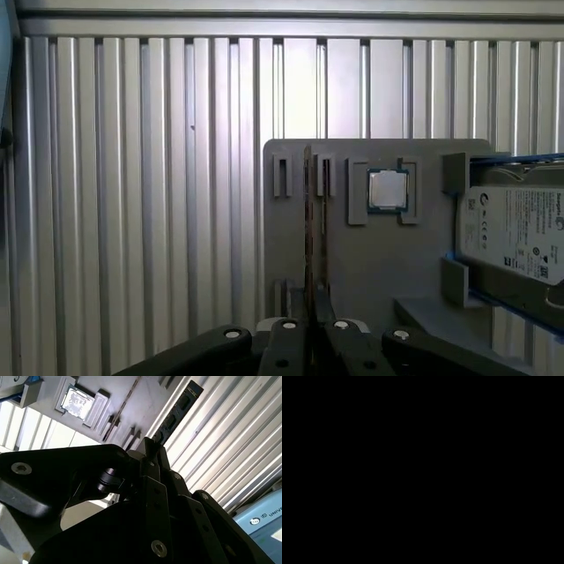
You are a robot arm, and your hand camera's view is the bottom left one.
Compare the thin brown strip seen at column 131, row 392 with the ram seen at column 178, row 413: which one is closer to the camera?
=> ram
What would a ruler say the ram seen at column 178, row 413 is, lengthwise, in cm? Number only.
=> 4.8
What is the direct line distance between the thin brown strip seen at column 131, row 392 and the ram seen at column 178, row 413, in cm? Number only.
=> 15.7
